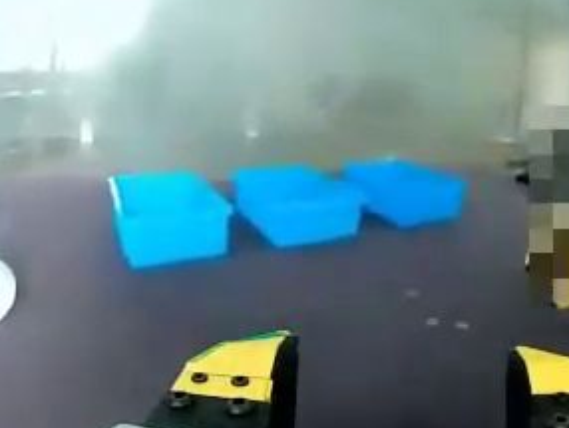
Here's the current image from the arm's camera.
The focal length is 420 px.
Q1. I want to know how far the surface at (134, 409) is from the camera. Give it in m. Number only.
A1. 0.229

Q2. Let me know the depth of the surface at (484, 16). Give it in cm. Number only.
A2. 88.7

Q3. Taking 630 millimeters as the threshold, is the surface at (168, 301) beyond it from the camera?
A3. No

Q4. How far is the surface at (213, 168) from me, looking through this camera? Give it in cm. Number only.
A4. 74.8

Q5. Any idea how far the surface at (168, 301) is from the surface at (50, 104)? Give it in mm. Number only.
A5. 439

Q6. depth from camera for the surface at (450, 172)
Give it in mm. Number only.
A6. 910

